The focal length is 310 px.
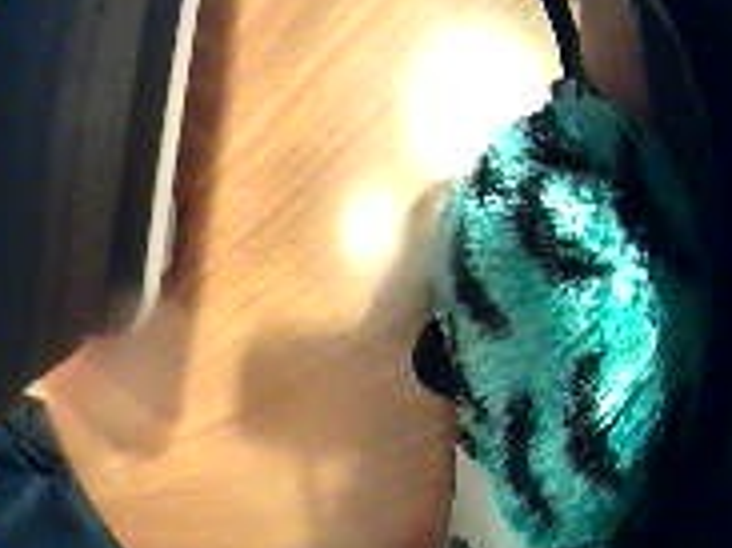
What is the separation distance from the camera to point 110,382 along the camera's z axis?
0.122m

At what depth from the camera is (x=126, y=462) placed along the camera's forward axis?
124mm

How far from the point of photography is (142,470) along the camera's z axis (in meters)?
0.122

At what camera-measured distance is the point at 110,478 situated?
0.127 meters

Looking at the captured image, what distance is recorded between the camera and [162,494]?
0.121 meters

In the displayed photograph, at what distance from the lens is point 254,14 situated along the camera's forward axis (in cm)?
9.6

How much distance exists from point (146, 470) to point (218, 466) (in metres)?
0.055

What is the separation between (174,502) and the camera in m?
0.120

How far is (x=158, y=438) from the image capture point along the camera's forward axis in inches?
4.66

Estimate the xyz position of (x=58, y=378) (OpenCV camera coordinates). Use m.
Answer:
(-0.191, 0.079, 0.129)

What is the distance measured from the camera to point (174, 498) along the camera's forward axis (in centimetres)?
12.0

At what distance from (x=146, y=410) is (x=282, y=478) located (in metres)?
0.076

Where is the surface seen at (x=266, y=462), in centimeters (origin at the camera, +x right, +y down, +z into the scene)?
(-3.2, 7.5, 11.1)

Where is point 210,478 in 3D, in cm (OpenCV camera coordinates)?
(-5.8, 9.6, 11.5)
